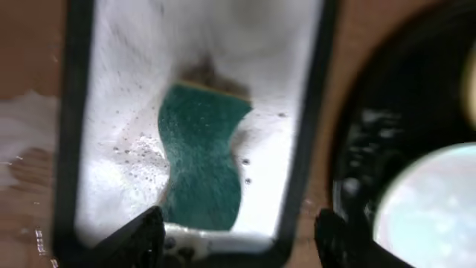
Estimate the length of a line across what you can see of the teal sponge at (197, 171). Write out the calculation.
Actual size ≈ 11.2 cm
Opposite edges: (191, 227), (207, 90)
Size in the image = sqrt((207 - 191)^2 + (227 - 90)^2) = 138 px
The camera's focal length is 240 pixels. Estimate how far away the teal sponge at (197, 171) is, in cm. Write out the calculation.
Distance from the camera = focal length * actual size / size in the image = 240 * 11.2 / 138 = 19.5 cm
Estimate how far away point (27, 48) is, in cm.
18.4
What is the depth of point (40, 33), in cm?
18.4
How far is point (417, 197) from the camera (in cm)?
26.6
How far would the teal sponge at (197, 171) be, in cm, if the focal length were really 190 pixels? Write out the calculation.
Distance from the camera = focal length * actual size / size in the image = 190 * 11.2 / 138 = 15.4 cm
